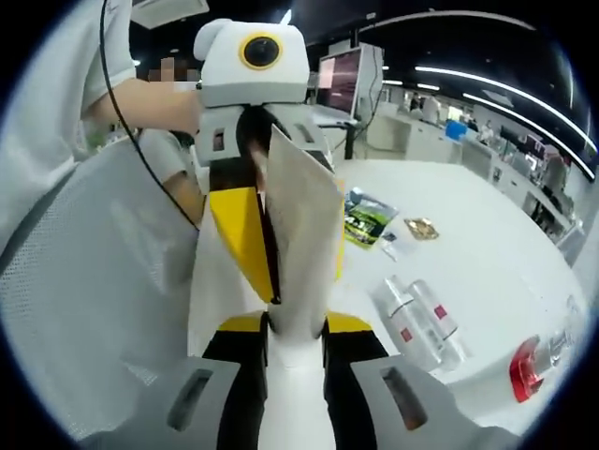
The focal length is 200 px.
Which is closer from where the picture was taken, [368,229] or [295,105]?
[295,105]

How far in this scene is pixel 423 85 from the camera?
3.322m

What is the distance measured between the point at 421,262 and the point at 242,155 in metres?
0.294

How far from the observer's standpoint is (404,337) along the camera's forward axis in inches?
6.38

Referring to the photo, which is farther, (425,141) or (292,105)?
(425,141)

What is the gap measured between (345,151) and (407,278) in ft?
2.121

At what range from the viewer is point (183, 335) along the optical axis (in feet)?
0.605

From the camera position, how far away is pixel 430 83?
3.189 meters

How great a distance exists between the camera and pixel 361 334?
0.260 feet

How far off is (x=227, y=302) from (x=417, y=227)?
349mm

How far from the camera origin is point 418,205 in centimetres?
39.8

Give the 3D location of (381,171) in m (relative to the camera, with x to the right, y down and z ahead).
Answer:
(0.263, -0.169, 0.558)

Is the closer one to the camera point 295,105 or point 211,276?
point 295,105

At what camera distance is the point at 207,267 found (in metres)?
0.255

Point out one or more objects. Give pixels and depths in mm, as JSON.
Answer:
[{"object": "white flat pouch", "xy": [302, 225], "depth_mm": 57}, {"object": "gold sachet", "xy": [420, 227], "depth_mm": 332}, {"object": "green packet", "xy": [363, 216], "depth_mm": 355}]

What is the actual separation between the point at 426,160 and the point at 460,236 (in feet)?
8.401

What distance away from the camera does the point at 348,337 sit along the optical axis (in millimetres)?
79

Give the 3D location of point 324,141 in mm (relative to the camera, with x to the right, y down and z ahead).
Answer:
(17, -53, 115)
